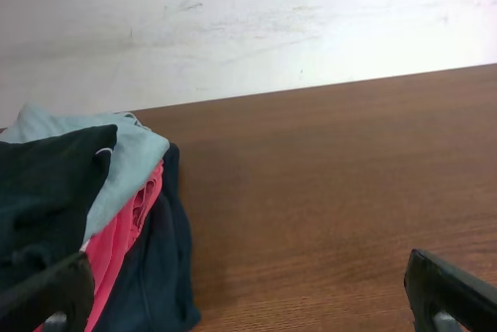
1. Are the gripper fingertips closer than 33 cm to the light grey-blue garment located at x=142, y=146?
yes
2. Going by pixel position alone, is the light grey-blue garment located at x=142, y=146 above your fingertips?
Yes.
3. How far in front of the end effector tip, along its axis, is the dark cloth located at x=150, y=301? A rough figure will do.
Roughly 9 cm ahead of the tips.
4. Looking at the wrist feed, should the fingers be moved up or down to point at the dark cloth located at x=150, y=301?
Go down to aim at the dark cloth located at x=150, y=301.
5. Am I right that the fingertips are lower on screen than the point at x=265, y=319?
No.
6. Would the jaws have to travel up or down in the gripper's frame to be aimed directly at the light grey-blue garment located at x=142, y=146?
To aim directly at the light grey-blue garment located at x=142, y=146, the end effector must shift, in its own frame, down.
